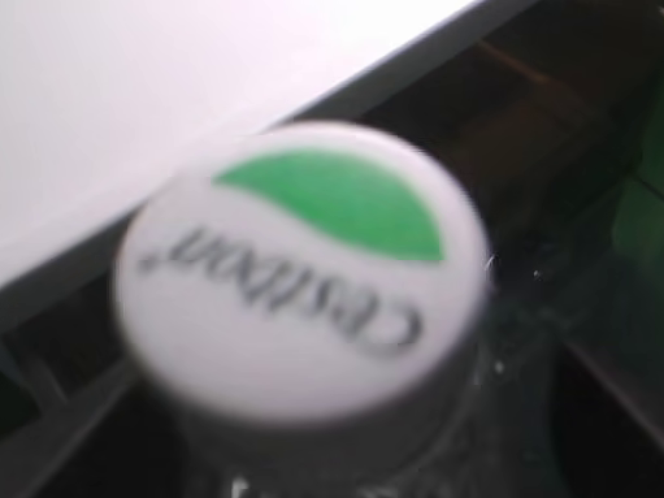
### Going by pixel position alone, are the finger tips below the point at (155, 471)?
No.

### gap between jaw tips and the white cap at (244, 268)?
Approximately 5.4 cm.

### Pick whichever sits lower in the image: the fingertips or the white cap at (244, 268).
The fingertips.

